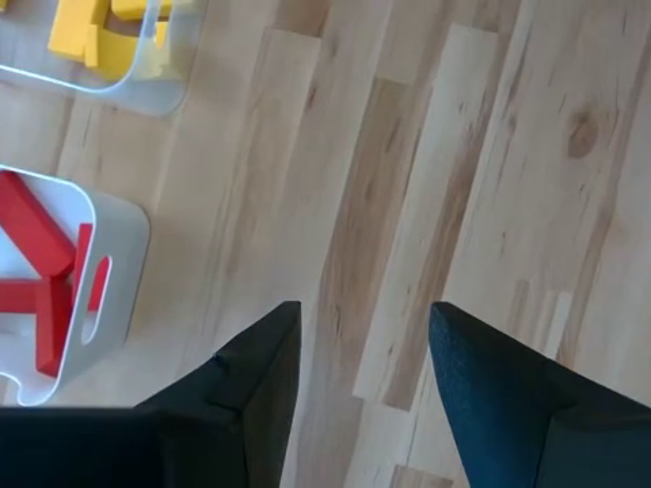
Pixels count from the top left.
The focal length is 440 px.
Between the spot at (537, 370) and the spot at (40, 22), how far is it?
A. 195 millimetres
B. 42 millimetres
C. 423 millimetres
D. 90 millimetres
C. 423 millimetres
Depth of the spot at (311, 178) from the viewer?
A. 498 millimetres
B. 326 millimetres
B. 326 millimetres
From where the camera stands, is the spot at (537, 370) or the spot at (381, 359) closer?
A. the spot at (537, 370)
B. the spot at (381, 359)
A. the spot at (537, 370)
Who's farther from the camera here, the spot at (414, 298) or the spot at (130, 454)?
A. the spot at (414, 298)
B. the spot at (130, 454)
A. the spot at (414, 298)
Can you estimate how far the spot at (381, 359) is from the spot at (166, 294)?
A. 171 millimetres
B. 98 millimetres
A. 171 millimetres
Please tell me the depth of the spot at (40, 22) as seen from the camera.
A. 239 millimetres
B. 345 millimetres
B. 345 millimetres
